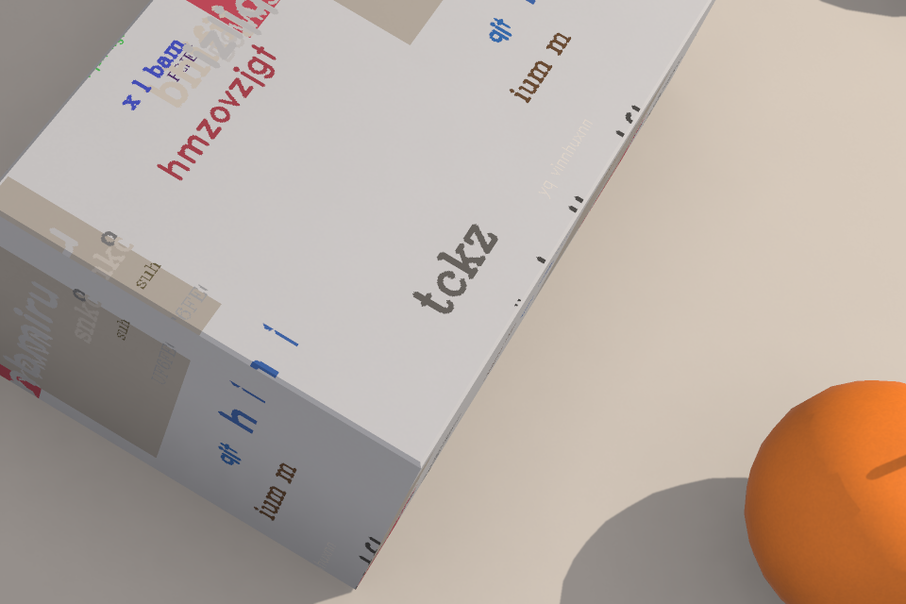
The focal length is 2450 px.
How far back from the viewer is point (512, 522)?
0.582 m

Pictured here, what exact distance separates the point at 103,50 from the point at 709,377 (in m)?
0.175

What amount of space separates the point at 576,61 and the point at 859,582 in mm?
139

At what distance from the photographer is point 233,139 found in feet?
1.786

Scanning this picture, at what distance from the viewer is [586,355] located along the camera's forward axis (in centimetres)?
61.4

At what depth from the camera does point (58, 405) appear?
0.562 meters

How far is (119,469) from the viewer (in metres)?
0.561

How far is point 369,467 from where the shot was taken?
521 mm

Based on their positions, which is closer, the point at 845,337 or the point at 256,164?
the point at 256,164

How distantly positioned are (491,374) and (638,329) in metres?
0.044

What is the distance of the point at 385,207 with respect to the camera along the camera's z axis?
1.790ft

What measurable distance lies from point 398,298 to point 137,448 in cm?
7.4

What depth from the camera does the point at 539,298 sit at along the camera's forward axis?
2.031 feet

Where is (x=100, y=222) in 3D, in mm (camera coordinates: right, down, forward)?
(-75, -17, 523)

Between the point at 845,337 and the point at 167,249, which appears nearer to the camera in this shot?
the point at 167,249

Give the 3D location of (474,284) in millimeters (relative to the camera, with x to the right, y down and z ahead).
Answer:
(5, -4, 541)

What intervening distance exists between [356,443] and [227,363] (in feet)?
0.105

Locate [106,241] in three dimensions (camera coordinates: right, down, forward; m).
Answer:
(-0.074, -0.013, 0.521)

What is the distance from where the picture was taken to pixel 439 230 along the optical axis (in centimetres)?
54.6

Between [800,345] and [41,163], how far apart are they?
21.2 cm
